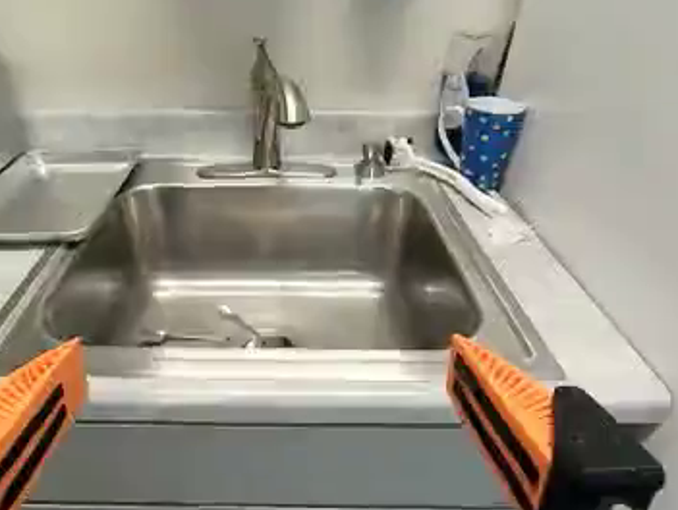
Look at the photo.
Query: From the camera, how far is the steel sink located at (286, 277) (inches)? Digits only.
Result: 35.4
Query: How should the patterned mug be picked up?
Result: Grip it gently and keep it upright.
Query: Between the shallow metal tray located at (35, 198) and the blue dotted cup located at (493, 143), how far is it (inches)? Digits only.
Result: 30.4
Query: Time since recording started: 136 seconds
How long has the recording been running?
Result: The recording has been running for 136 seconds.
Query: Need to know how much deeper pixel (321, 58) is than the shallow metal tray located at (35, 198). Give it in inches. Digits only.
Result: 5.9
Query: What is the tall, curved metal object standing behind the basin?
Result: It is a faucet.
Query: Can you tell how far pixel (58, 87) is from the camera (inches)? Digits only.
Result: 32.1
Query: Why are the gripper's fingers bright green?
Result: The gripper's fingers are orange, not green.
